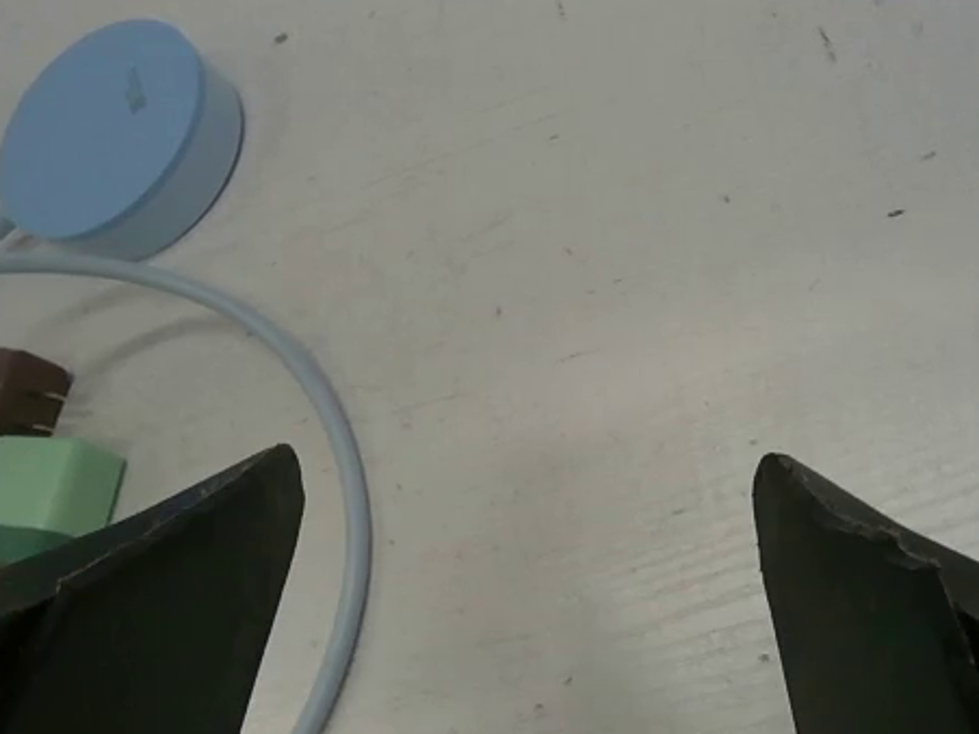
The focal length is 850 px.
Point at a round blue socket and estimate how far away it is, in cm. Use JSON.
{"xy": [122, 139], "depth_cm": 32.7}
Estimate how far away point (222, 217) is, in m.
0.336
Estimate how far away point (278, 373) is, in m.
0.300
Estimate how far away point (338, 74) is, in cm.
34.5
